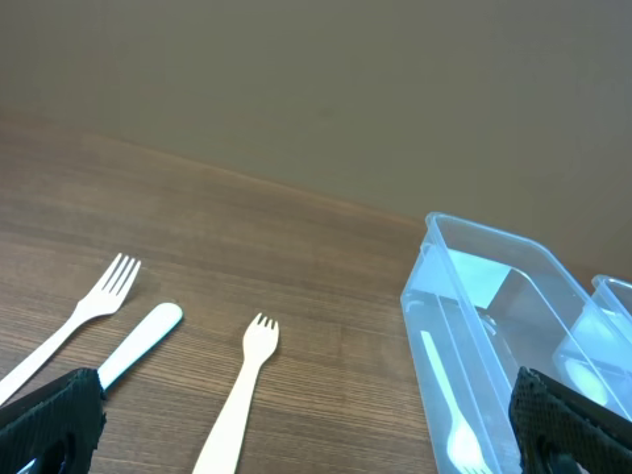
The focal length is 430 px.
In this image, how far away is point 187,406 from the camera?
10.85 inches

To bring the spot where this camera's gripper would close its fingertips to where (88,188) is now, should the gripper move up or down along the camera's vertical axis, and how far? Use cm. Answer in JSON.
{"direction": "up", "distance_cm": 8.6}

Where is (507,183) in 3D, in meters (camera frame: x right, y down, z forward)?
(0.279, -0.078, 0.626)

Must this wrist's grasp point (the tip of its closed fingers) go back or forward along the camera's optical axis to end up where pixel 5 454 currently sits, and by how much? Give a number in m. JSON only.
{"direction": "back", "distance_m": 0.030}

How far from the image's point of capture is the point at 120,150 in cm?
55.9

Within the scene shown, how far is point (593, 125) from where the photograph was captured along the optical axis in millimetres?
582

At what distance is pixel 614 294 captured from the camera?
15.23 inches

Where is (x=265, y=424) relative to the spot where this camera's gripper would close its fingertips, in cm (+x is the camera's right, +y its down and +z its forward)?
(-3.1, 9.0, 18.6)

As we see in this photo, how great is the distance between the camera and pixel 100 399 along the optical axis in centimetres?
9.4

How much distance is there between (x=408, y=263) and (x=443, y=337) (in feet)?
0.62

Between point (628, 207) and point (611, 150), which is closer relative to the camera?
point (611, 150)

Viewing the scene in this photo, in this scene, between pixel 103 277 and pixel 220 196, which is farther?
pixel 220 196

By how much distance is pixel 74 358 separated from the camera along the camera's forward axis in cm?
28.0

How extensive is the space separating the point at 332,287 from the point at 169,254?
16.4 centimetres

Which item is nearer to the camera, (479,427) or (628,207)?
(479,427)

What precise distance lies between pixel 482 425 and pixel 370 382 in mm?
98

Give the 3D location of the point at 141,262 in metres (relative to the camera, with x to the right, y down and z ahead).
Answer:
(-0.158, 0.023, 0.383)

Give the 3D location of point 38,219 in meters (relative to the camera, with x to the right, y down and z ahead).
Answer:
(-0.258, -0.017, 0.391)

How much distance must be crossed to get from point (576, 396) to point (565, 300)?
14.64 inches

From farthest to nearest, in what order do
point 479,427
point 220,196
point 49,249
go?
1. point 220,196
2. point 49,249
3. point 479,427

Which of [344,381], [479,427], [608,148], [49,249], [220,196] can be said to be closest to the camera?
[479,427]

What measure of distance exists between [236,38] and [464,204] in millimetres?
394

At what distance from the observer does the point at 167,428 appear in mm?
258

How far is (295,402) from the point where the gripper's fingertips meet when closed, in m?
0.23

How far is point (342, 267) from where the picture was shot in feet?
1.56

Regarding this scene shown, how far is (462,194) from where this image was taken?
0.64 m

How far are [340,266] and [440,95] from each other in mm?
272
